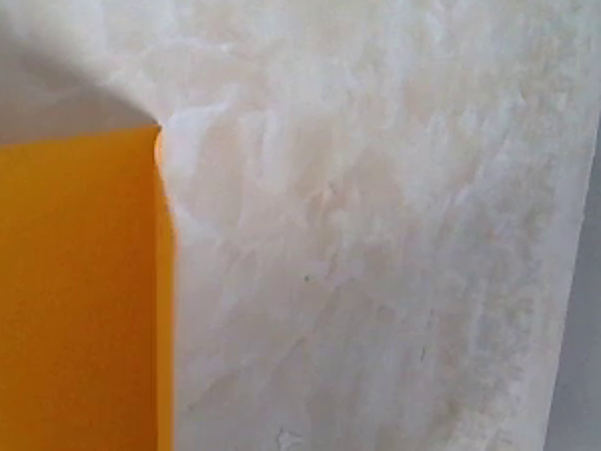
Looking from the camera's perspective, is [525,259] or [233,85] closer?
[233,85]

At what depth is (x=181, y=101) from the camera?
0.161 m

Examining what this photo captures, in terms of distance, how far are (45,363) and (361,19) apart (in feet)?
0.466

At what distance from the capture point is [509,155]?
39.9cm

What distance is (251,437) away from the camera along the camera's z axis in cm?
20.7

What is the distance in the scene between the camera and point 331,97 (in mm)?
222

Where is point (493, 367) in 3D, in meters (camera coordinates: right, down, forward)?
(0.102, 0.077, 0.441)

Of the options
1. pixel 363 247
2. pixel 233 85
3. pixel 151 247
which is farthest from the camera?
pixel 363 247

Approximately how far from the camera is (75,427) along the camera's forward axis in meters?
0.142

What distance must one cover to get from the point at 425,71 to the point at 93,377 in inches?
7.00

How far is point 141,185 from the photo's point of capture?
15.2 cm

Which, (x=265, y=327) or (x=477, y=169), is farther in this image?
(x=477, y=169)

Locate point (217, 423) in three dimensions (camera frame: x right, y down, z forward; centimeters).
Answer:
(-2.0, 4.9, 19.0)

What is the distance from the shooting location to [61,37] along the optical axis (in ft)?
0.425

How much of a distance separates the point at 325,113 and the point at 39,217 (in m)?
0.108

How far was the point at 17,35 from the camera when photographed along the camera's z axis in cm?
12.1

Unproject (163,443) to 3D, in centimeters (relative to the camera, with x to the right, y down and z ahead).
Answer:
(-3.1, 4.9, 17.2)

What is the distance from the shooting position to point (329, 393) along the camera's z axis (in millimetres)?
249

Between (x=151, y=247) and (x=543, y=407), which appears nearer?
(x=151, y=247)

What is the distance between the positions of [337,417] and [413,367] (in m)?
0.071

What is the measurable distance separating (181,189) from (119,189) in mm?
21

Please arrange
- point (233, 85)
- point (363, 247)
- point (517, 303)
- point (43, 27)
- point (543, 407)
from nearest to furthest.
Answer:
1. point (43, 27)
2. point (233, 85)
3. point (363, 247)
4. point (517, 303)
5. point (543, 407)

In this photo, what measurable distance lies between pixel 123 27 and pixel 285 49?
60mm
